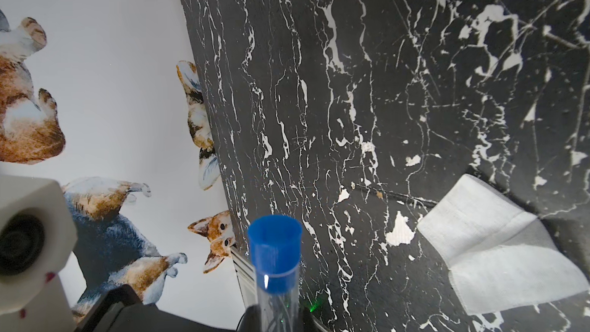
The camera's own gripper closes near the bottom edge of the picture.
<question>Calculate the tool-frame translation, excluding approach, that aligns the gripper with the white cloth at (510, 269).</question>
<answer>Move 15.9 cm to the right and 4.8 cm down.</answer>
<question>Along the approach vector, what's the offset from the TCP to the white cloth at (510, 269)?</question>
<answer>Roughly 7.1 cm ahead of the tips.</answer>
